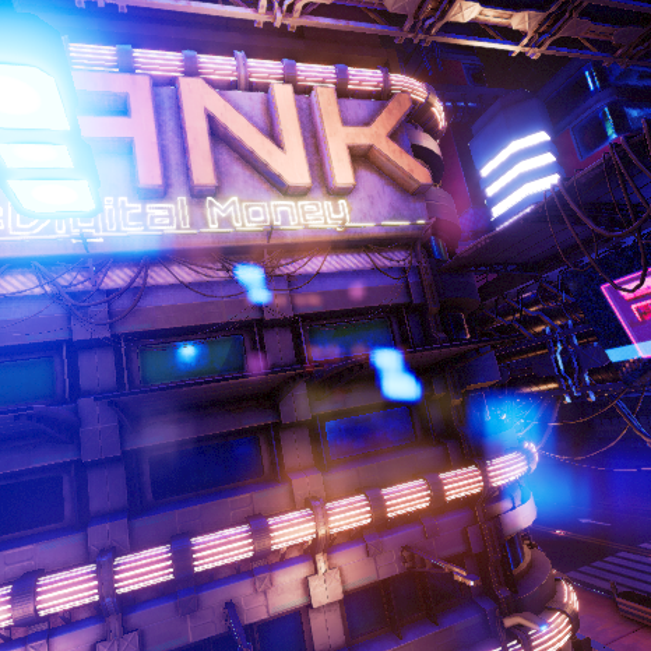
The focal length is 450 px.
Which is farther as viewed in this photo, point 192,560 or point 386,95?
point 386,95

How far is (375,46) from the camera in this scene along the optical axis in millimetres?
19643

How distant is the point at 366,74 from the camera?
15.5 meters

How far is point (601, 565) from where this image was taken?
27.7 meters

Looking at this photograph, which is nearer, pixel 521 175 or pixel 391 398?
pixel 391 398

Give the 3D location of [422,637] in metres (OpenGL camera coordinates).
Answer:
(2.63, -8.53, -12.35)

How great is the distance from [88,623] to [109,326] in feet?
22.8

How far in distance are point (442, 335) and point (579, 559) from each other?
24022mm

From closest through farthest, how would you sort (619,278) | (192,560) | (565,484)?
1. (192,560)
2. (619,278)
3. (565,484)

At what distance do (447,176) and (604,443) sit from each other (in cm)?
3482

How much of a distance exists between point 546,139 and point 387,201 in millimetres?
43040

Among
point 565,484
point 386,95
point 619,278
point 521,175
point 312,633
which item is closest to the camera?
point 312,633

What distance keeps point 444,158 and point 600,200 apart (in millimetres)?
49553

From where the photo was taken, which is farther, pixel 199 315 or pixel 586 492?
pixel 586 492

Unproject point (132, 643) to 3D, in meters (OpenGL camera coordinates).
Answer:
(-4.41, -7.22, -10.09)

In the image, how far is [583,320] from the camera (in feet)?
58.7

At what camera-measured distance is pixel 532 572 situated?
48.9 feet

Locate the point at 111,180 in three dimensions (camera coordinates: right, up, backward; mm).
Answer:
(-5627, 3782, -11516)

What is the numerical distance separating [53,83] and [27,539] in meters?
12.5

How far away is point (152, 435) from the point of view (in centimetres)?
1137

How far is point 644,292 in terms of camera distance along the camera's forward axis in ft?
44.0

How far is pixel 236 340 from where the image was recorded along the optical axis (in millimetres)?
13388

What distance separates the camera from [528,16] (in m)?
15.6
